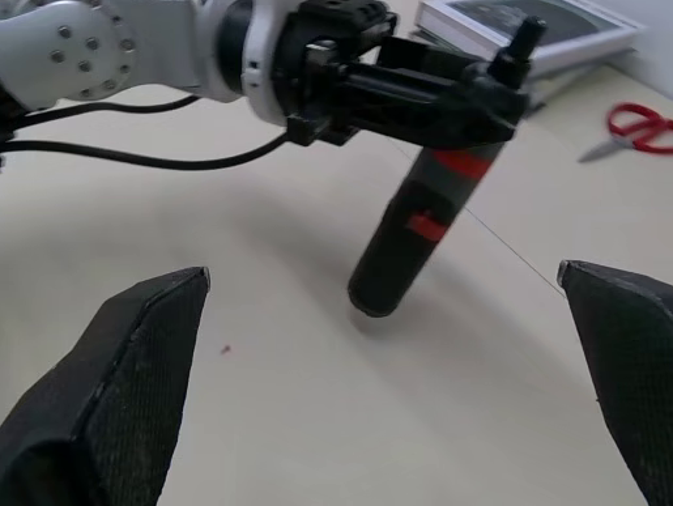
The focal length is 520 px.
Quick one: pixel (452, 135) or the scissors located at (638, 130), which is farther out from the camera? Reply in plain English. The scissors located at (638, 130), I'd say.
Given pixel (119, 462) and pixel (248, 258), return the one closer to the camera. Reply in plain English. Pixel (119, 462), it seems.
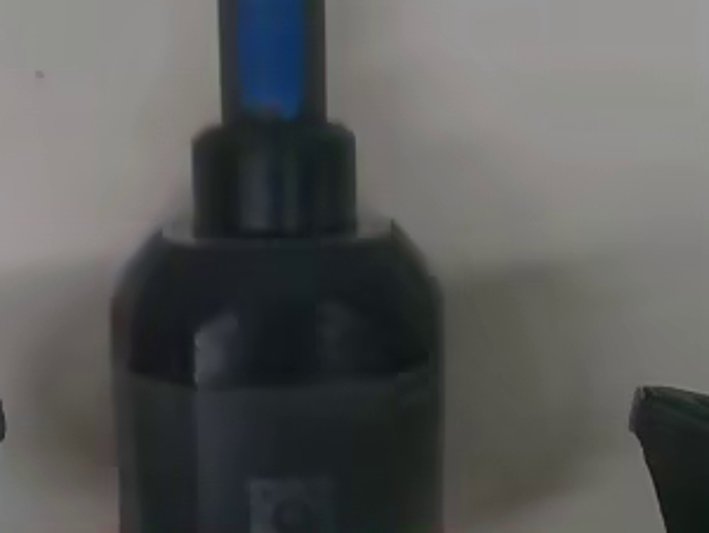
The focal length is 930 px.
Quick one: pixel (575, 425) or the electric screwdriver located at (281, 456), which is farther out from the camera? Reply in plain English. Pixel (575, 425), I'd say.
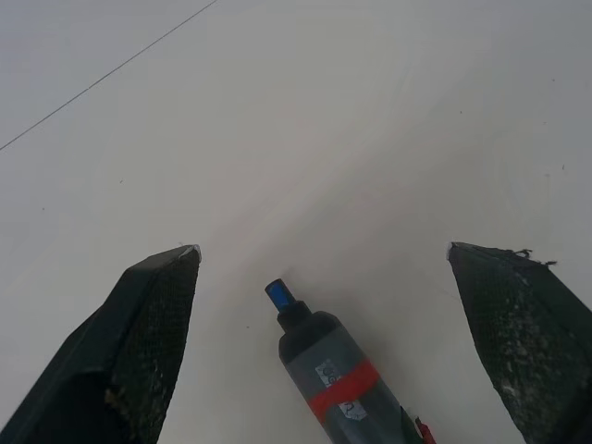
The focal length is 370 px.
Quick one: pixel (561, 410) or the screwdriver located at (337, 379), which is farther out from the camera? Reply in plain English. The screwdriver located at (337, 379), I'd say.
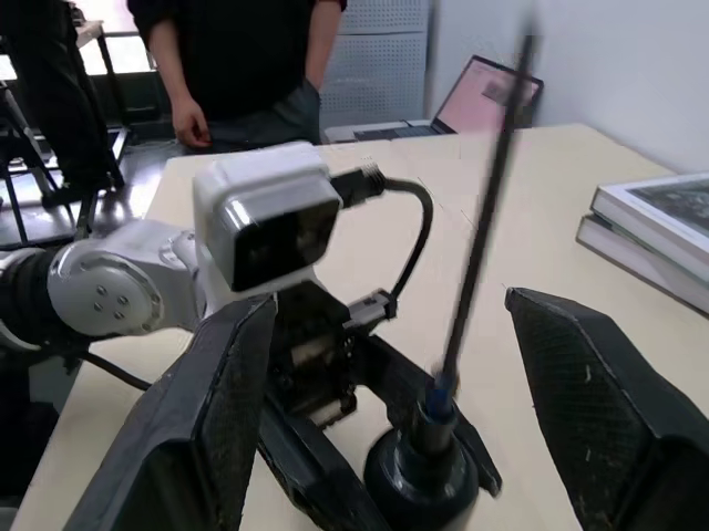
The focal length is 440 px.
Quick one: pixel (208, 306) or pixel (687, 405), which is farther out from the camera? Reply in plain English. Pixel (208, 306), I'd say.
